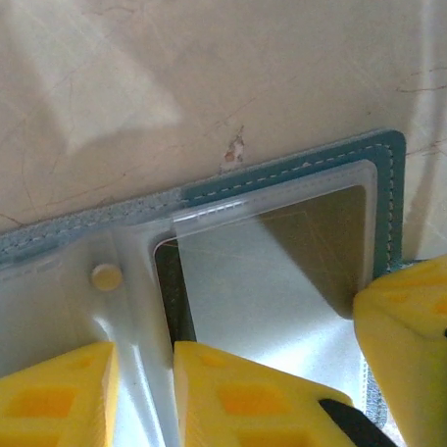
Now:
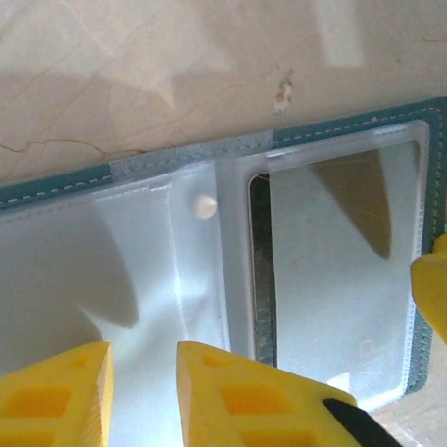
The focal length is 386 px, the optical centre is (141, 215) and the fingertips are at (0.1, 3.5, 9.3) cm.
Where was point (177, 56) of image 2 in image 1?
[105, 115]
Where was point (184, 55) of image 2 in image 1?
[114, 113]
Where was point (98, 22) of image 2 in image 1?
[5, 79]
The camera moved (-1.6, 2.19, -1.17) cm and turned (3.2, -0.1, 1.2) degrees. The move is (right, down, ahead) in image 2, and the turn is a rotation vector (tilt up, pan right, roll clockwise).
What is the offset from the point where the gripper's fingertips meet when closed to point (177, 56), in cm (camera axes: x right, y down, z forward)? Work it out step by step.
Same point in image 1: (105, 115)
Lens distortion: small
With the camera's turn undone = (105, 115) rotated by (-3.2, 0.1, -1.2) degrees = (104, 138)
Shift in y = 138 - 56 = 82 px
Pixels from centre = 138 - 215 = -77 px
Depth = (focal length * move down - pixels from centre * move ahead) / shift = (386 * 2.19 - (-77) * (-1.17)) / 82 = (845.34 - 90.09) / 82 = 755.25 / 82 = 9.2 cm
Right of the camera = (x - centre x) * depth / focal length = (177 - 141) * 9.2 / 386 = 0.9 cm
Down from the camera = (y - centre y) * depth / focal length = (56 - 215) * 9.2 / 386 = -3.8 cm
From the fingertips = (right, down, depth) - fingertips = (0.9, -3.8, 9.2) - (0.1, 3.5, 9.3) = (0.8, -7.3, -0.1) cm
Between the fingers? no
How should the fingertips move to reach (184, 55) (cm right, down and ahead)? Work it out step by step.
Same point in image 1: (114, 113)
Lens distortion: small
With the camera's turn undone = (114, 113) rotated by (-3.2, 0.1, -1.2) degrees = (113, 136)
Shift in y = 136 - 55 = 81 px
Pixels from centre = 136 - 215 = -79 px
Depth = (focal length * move down - pixels from centre * move ahead) / shift = (386 * 2.19 - (-79) * (-1.17)) / 81 = (845.34 - 92.43) / 81 = 752.91 / 81 = 9.3 cm
Right of the camera = (x - centre x) * depth / focal length = (184 - 141) * 9.3 / 386 = 1.0 cm
Down from the camera = (y - centre y) * depth / focal length = (55 - 215) * 9.3 / 386 = -3.9 cm
From the fingertips = (right, down, depth) - fingertips = (1.0, -3.9, 9.3) - (0.1, 3.5, 9.3) = (0.9, -7.4, 0.0) cm
Between the fingers? no
